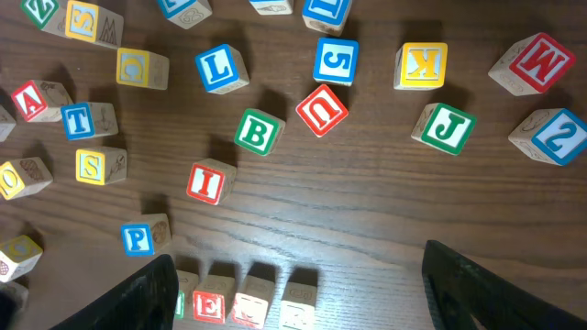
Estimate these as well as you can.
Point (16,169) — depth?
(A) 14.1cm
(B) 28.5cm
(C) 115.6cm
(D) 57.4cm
B
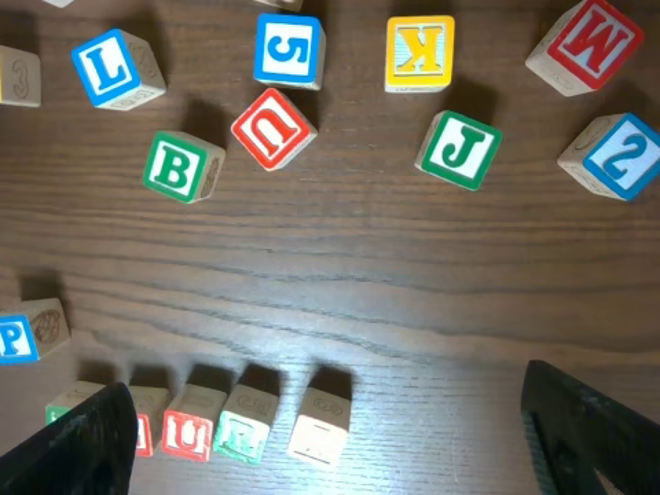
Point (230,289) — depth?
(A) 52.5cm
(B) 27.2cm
B
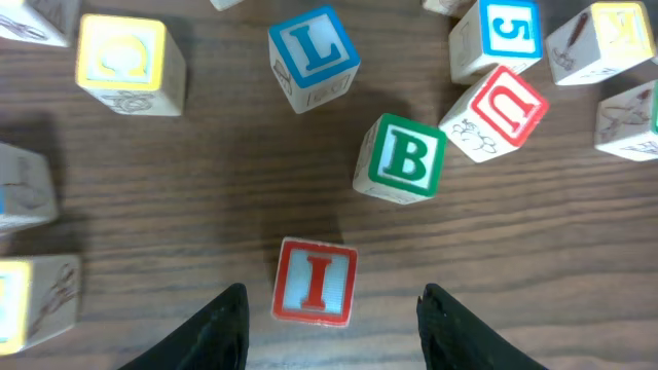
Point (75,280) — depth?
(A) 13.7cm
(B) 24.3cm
A
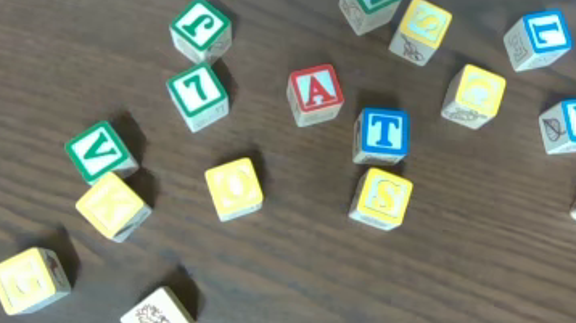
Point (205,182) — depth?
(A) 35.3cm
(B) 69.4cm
A
